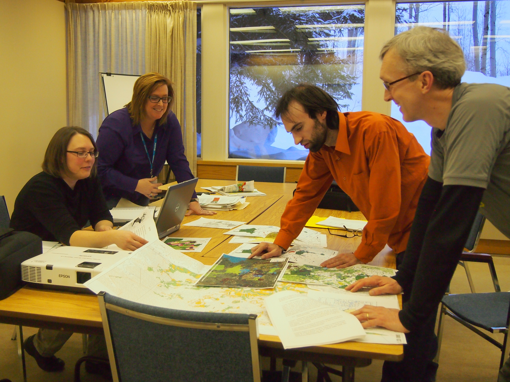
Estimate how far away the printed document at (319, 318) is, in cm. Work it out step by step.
Endpoints: (275, 329), (358, 319)
Real size ≈ 19.7 cm
Size in the image = √((358 − 275)² + (329 − 319)²) = 84 px
Focal length ≈ 400 px
Depth = focal length × real size ÷ size in the image = 400 × 19.7 ÷ 84 = 93.8 cm
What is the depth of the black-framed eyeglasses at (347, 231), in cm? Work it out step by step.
Endpoints: (328, 232), (361, 232)
Real size ≈ 16.4 cm
Size in the image = 361 − 328 = 33 px
Depth = focal length × real size ÷ size in the image = 400 × 16.4 ÷ 33 = 198.8 cm
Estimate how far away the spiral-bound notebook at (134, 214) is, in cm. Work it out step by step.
Endpoints: (110, 214), (158, 212)
Real size ≈ 26.9 cm
Size in the image = √((158 − 110)² + (214 − 212)²) = 48 px
Depth = focal length × real size ÷ size in the image = 400 × 26.9 ÷ 48 = 224.2 cm
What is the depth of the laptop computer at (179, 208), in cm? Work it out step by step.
Endpoints: (184, 181), (161, 238)
Real size ≈ 28.6 cm
Size in the image = √((184 − 161)² + (238 − 181)²) = 61 px
Depth = focal length × real size ÷ size in the image = 400 × 28.6 ÷ 61 = 187.5 cm
